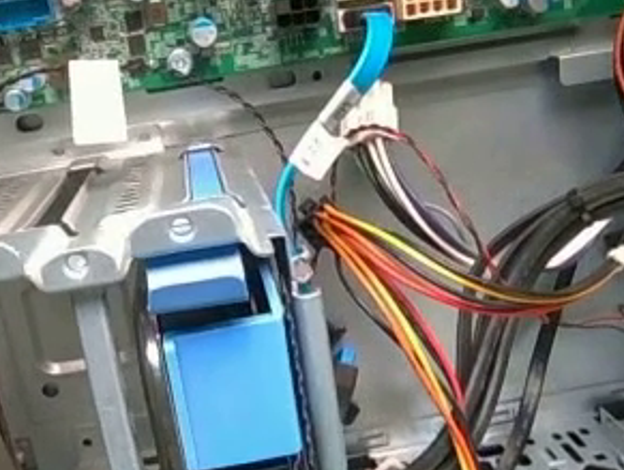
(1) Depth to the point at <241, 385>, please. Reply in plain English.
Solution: The picture puts the point at <241, 385> at a depth of 148 millimetres.
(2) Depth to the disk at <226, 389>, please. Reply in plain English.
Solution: The picture puts the disk at <226, 389> at a depth of 148 millimetres.
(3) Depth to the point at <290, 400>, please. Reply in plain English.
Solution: The picture puts the point at <290, 400> at a depth of 150 millimetres.
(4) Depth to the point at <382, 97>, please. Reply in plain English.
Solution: The picture puts the point at <382, 97> at a depth of 285 millimetres.
